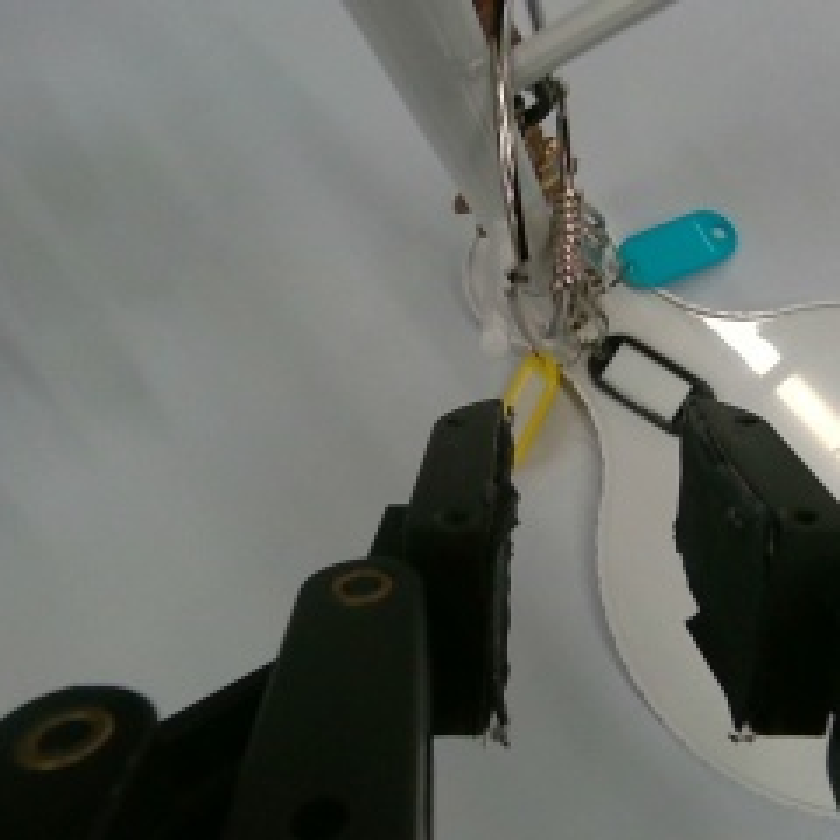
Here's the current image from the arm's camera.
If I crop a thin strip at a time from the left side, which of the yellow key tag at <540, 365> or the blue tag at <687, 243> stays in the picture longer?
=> the blue tag
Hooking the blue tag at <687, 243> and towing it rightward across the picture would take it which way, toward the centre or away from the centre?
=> away from the centre
